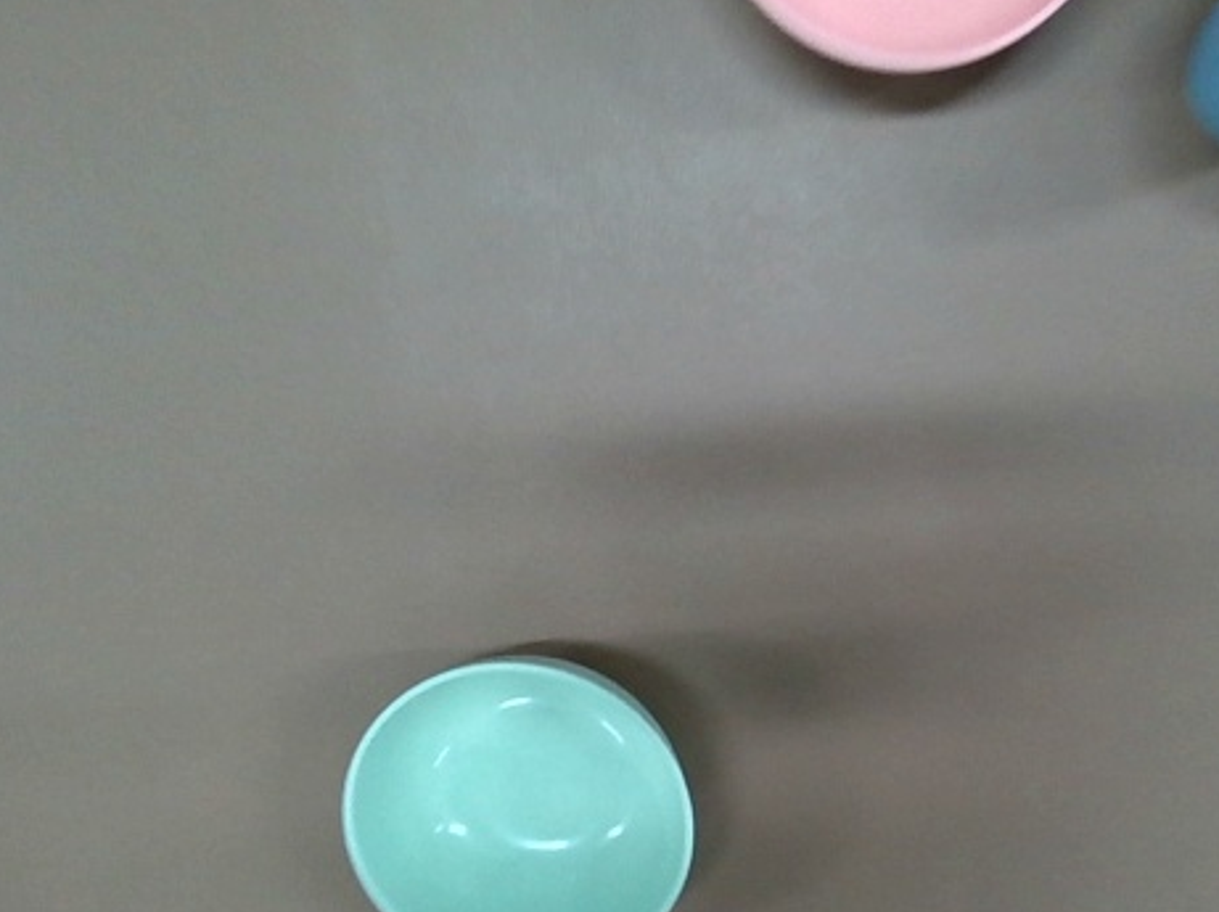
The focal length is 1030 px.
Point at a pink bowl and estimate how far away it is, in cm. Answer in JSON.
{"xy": [879, 9], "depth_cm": 34.6}
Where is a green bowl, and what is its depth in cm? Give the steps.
Position in the image: (519, 807)
Edge pixels: (345, 818), (691, 818)
Apparent size = 691 - 345 = 346 px
Actual size ~ 13.6 cm
Depth = focal length * actual size / apparent size = 1030 * 13.6 / 346 = 40.5 cm
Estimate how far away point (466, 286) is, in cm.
39.0
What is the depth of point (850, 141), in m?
0.375
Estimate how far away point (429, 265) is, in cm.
38.9
